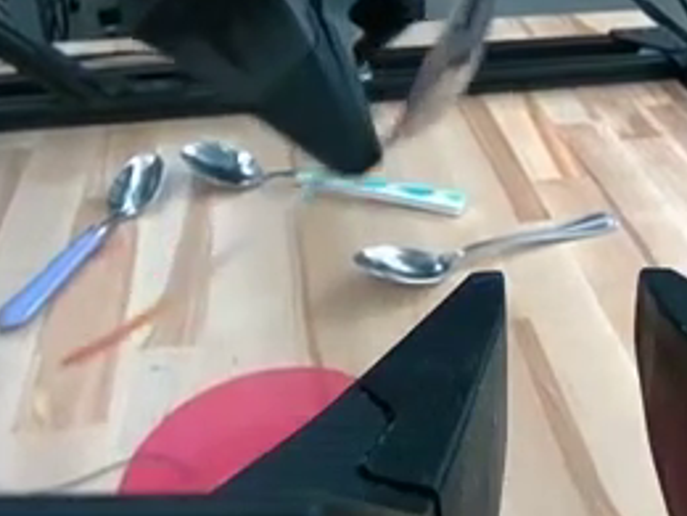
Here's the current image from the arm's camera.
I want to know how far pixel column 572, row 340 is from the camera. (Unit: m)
0.468 metres

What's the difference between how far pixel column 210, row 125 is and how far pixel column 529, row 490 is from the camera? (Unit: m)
0.318 metres

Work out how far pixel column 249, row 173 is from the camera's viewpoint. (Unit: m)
0.621 metres

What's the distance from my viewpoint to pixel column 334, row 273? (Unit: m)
0.535 metres

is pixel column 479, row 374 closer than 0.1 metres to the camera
yes

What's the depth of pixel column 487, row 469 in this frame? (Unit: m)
0.083 metres

